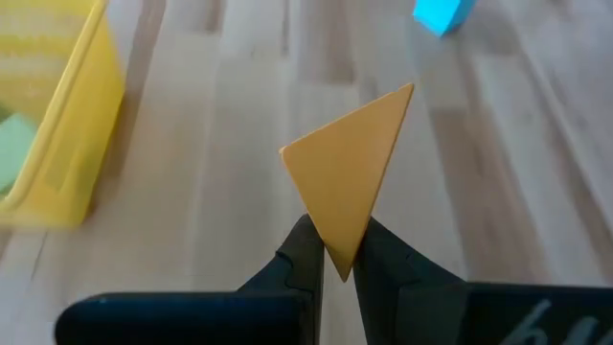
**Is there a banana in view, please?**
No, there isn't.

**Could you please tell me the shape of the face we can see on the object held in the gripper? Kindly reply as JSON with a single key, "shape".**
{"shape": "triangle"}

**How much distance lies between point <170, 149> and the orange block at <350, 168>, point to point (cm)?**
It's about 12.9 centimetres.

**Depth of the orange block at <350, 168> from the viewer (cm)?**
Estimated at 8.8 centimetres.

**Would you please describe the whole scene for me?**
A black gripper is holding an orange, triangular piece above a surface with a wood-plank pattern. A yellow container with something green inside is on the left, and a bright blue object sits near the top right. The background is blurry, while the held piece is clearer.

